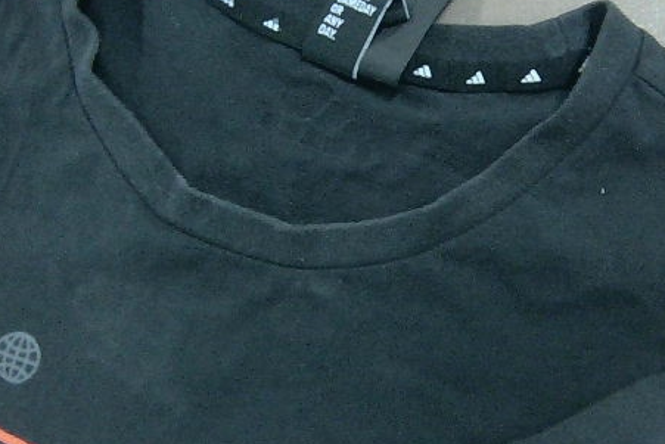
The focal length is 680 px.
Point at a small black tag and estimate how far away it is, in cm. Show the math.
Pixel: (338, 42)
Opposite edges: (327, 4), (371, 42)
Size in pixels = √((371 - 327)² + (42 - 4)²) = 58 px
Physical size ≈ 2.1 cm
Distance from the camera = focal length × physical size / size in pixels = 680 × 2.1 / 58 = 24.6 cm
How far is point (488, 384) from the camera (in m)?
0.225
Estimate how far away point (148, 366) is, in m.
0.237
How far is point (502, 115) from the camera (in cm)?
24.0
